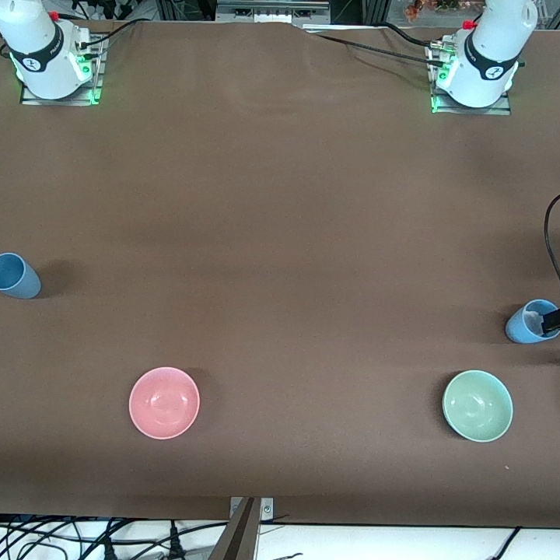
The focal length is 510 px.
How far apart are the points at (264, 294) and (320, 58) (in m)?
0.625
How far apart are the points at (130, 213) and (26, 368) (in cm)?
39.8
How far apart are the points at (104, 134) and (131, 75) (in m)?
0.179
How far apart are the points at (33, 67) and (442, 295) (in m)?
1.055
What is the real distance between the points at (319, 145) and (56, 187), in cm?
62.4
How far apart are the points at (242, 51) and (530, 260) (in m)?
0.854
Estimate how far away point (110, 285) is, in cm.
110.1
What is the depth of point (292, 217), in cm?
115.6
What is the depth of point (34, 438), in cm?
99.7
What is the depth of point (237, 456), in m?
0.992
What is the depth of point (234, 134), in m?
1.213
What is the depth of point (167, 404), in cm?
101.6
